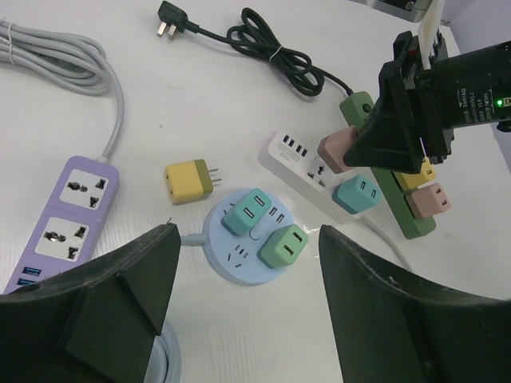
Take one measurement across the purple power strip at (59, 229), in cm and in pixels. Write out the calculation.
Physical span: about 5.1 cm
Edge pixels: (39, 220), (94, 247)
Span in the image = sqrt((94 - 39)^2 + (247 - 220)^2) = 61 px
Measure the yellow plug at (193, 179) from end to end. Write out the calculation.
Physical span: about 4.7 cm
Edge pixels: (168, 186), (210, 176)
Span in the image = sqrt((210 - 168)^2 + (186 - 176)^2) = 43 px
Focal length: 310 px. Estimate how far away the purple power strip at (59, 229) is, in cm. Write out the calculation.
Depth = focal length * physical span / span in the image = 310 * 5.1 / 61 = 25.9 cm
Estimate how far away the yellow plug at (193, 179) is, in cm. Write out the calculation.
Depth = focal length * physical span / span in the image = 310 * 4.7 / 43 = 33.9 cm
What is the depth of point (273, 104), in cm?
45.8
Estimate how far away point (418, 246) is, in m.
0.495
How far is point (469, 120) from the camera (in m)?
0.235
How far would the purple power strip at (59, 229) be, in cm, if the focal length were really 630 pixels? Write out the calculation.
Depth = focal length * physical span / span in the image = 630 * 5.1 / 61 = 52.7 cm
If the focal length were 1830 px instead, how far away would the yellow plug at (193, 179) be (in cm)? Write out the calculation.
Depth = focal length * physical span / span in the image = 1830 * 4.7 / 43 = 200.0 cm
